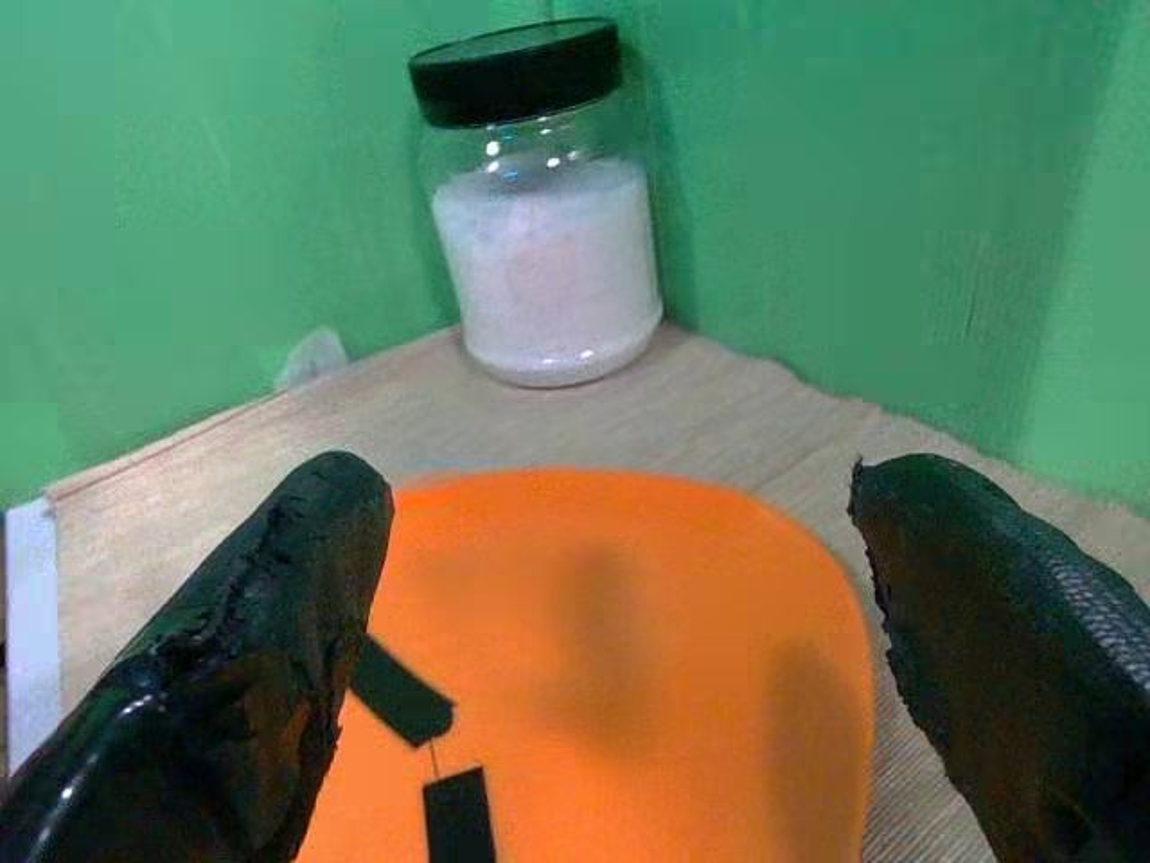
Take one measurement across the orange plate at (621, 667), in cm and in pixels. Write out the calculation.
Actual span ≈ 14.1 cm
Edges: (408, 667), (868, 667)
Span in the image = 868 − 408 = 460 px
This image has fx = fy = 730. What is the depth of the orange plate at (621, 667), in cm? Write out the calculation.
Depth = focal length × actual span / span in the image = 730 × 14.1 / 460 = 22.4 cm
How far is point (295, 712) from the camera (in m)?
0.07
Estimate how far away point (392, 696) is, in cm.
22.8
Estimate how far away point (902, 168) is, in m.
0.26
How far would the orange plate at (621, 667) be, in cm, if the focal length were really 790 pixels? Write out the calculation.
Depth = focal length × actual span / span in the image = 790 × 14.1 / 460 = 24.2 cm
